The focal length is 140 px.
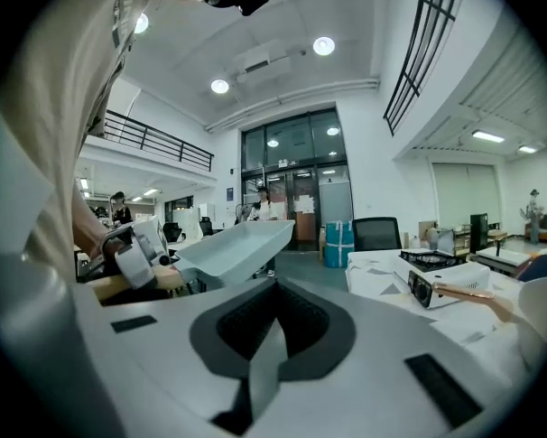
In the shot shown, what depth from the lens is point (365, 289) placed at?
15.42 inches

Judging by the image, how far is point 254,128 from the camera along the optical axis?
4.47 meters

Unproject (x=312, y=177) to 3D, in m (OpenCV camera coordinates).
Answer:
(1.147, -1.209, 3.762)

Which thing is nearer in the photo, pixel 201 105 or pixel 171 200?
pixel 201 105

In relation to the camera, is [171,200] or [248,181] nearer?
[248,181]

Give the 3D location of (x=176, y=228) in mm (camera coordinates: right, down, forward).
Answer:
(-2241, 255, 2783)

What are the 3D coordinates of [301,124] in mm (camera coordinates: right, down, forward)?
(923, -3092, 3801)

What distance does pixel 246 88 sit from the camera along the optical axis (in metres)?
3.05

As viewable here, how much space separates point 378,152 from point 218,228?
17.460ft

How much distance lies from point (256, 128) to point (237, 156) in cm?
132.4

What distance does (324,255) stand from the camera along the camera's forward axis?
2.81 m

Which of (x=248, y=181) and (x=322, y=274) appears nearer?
(x=322, y=274)

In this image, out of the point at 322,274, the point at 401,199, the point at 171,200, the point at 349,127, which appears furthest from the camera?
the point at 171,200

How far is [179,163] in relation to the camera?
349.0cm

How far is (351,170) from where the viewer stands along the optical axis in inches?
120.61

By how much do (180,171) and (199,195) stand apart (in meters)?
1.60

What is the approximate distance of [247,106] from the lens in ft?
12.56

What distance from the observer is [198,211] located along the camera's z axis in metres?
4.62

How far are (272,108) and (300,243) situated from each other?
14.867 feet

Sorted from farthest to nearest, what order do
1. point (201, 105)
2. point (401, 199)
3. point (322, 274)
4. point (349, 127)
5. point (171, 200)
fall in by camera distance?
point (171, 200) → point (201, 105) → point (349, 127) → point (401, 199) → point (322, 274)

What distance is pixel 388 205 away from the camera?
2.72 meters

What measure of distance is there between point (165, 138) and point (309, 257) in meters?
5.27

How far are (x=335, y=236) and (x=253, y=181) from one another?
3271mm
